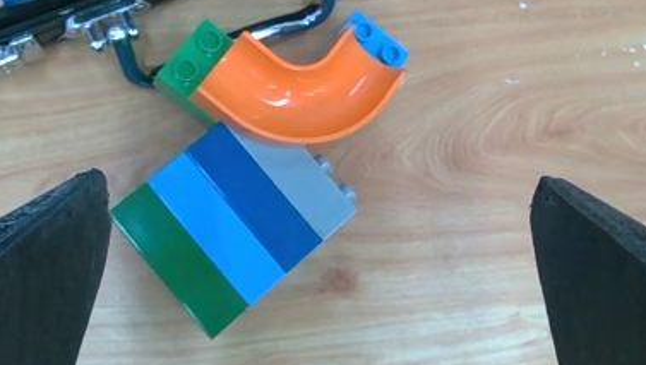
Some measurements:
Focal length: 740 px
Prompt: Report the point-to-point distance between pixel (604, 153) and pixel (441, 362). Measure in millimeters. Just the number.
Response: 127

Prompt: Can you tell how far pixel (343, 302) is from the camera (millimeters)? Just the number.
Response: 332

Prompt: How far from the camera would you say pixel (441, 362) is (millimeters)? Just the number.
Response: 336

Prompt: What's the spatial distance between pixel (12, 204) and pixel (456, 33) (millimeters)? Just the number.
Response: 215

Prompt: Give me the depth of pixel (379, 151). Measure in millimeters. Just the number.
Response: 341

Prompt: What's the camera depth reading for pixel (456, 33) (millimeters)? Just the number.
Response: 353

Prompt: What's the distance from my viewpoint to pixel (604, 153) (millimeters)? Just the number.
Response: 358

